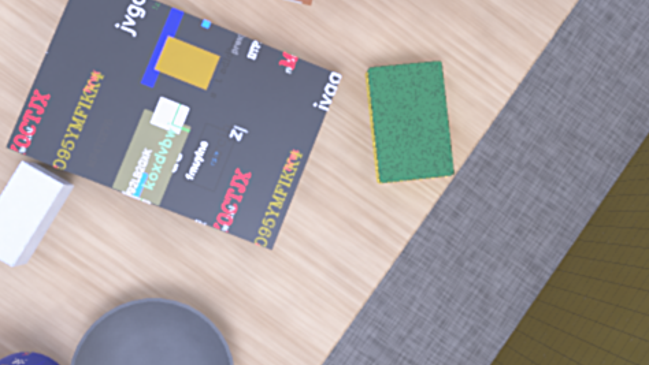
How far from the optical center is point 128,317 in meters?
0.77

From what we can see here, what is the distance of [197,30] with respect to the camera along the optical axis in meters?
0.77

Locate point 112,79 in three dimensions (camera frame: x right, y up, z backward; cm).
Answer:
(-18.4, 8.9, -76.2)

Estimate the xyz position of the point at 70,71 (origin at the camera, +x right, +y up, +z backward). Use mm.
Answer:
(-219, 96, -761)

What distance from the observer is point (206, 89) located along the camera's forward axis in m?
0.77

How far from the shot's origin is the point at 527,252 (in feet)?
4.88

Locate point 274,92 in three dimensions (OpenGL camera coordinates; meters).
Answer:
(-0.044, 0.080, -0.768)

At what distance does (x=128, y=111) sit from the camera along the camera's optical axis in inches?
30.01

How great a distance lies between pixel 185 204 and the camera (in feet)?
2.50

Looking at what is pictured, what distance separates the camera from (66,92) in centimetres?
76.1

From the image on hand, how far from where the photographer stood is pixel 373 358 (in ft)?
4.82

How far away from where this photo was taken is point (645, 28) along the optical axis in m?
1.51

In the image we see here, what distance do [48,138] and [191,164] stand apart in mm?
123
